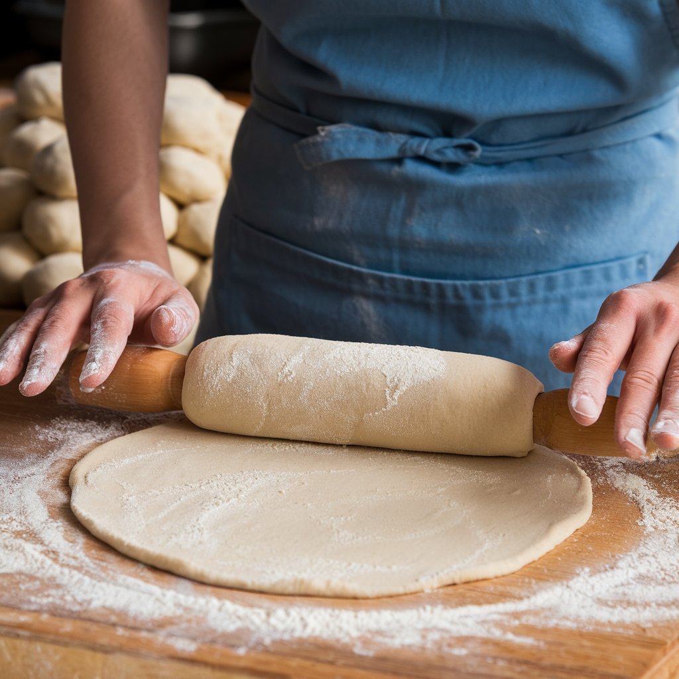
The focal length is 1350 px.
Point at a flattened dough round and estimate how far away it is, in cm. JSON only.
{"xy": [322, 511], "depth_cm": 83.8}
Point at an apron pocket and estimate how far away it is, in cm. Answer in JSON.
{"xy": [407, 304], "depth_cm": 101.0}
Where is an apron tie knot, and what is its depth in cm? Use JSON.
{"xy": [380, 146], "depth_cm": 98.6}
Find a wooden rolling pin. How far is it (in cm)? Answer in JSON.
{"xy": [245, 408], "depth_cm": 91.8}
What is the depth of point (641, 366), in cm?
83.9
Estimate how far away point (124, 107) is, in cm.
106.5
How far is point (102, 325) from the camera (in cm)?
93.9
